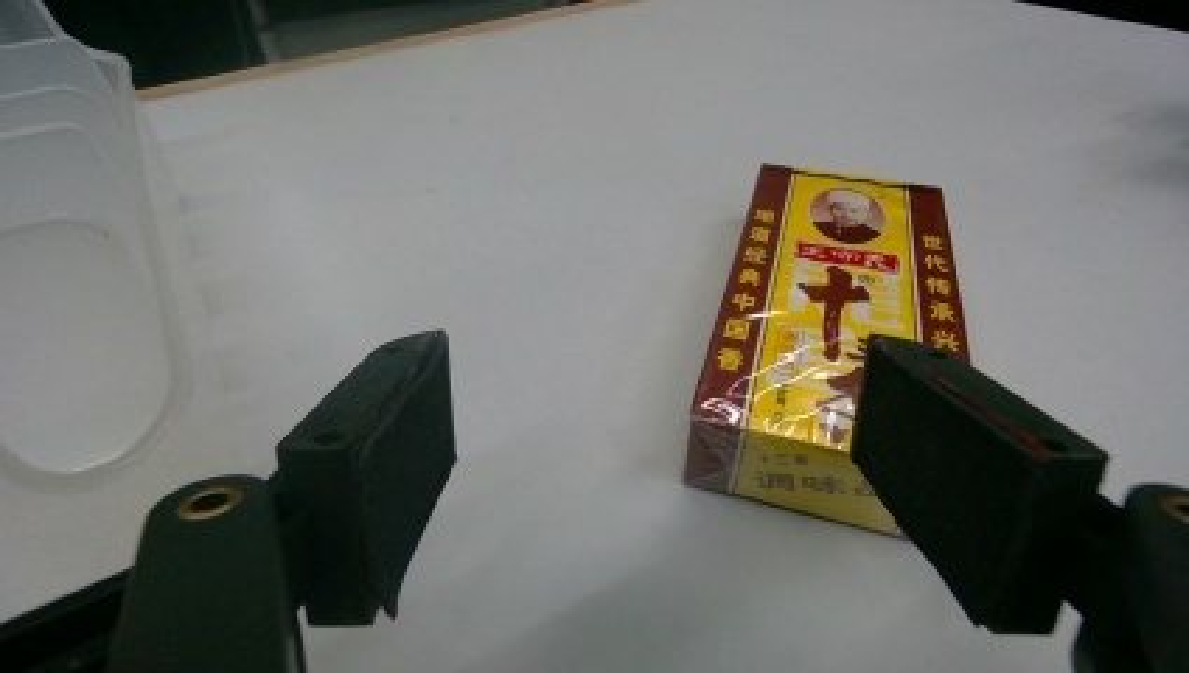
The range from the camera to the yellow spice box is 6.6 in.
